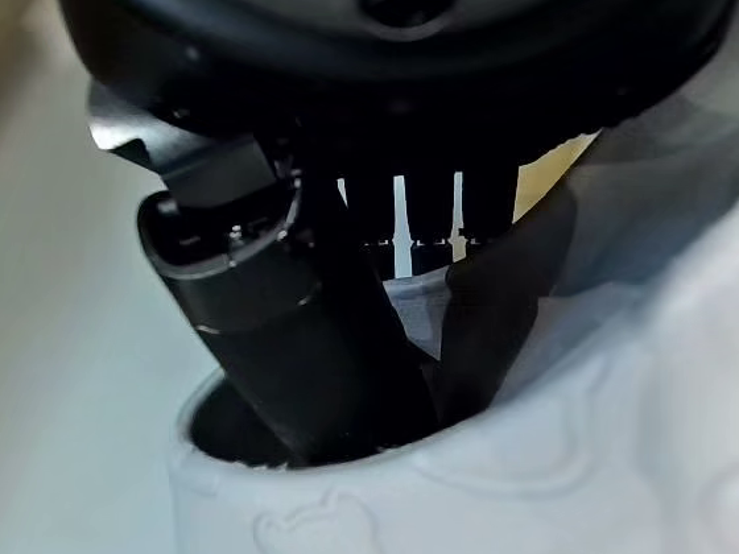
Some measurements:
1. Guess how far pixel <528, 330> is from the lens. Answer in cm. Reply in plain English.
Pixel <528, 330> sits about 9.1 cm away.
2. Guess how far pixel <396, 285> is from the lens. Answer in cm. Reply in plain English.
Pixel <396, 285> sits about 11.8 cm away.
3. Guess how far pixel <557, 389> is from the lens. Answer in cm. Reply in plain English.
Pixel <557, 389> sits about 5.4 cm away.
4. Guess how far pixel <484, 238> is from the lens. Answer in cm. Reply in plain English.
Pixel <484, 238> sits about 11.8 cm away.
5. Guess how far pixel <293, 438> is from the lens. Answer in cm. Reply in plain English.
Pixel <293, 438> sits about 7.7 cm away.
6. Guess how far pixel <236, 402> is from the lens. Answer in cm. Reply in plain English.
Pixel <236, 402> sits about 8.9 cm away.
